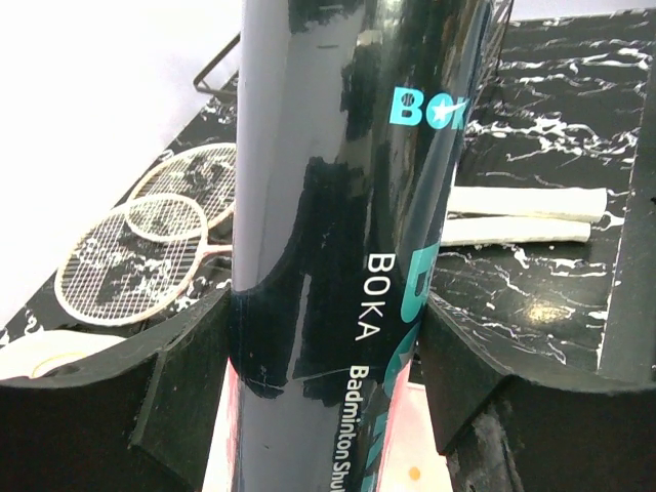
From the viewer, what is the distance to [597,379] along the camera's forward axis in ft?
0.239

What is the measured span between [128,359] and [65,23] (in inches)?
26.08

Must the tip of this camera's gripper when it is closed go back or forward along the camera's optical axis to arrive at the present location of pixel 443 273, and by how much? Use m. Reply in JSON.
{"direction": "forward", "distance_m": 0.257}

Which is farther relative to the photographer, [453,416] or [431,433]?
[431,433]

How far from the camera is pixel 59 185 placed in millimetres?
595

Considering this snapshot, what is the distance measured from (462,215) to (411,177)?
33.9cm

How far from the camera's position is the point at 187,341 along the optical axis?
0.100 m

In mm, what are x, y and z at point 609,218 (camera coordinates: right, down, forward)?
(273, -30, 385)

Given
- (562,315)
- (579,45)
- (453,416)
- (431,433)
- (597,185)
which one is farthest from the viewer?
(579,45)

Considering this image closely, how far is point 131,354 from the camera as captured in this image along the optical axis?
8.5cm

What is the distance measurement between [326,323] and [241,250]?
0.104ft

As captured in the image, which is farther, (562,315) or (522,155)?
(522,155)

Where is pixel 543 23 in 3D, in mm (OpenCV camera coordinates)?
(329, -349, 607)

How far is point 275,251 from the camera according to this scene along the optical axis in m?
0.104

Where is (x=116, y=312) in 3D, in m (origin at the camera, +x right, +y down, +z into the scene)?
(-0.270, 0.079, 0.502)

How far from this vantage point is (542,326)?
1.130 feet

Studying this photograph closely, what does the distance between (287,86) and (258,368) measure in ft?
0.259

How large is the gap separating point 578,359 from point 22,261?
70.3 cm

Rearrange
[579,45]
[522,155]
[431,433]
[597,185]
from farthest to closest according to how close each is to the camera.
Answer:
[579,45]
[522,155]
[597,185]
[431,433]

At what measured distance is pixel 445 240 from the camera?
0.408 m

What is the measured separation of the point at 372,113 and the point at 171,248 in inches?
20.27

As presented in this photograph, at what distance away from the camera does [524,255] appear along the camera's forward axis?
1.277 ft

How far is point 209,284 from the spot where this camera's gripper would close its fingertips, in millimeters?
382

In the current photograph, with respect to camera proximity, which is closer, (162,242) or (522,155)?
(522,155)

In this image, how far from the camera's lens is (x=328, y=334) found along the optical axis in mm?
109

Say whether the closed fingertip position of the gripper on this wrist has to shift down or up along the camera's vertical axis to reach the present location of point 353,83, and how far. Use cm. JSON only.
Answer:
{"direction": "up", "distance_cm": 5.5}

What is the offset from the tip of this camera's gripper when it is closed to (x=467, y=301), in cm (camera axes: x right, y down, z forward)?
(13.4, 3.0, 23.0)
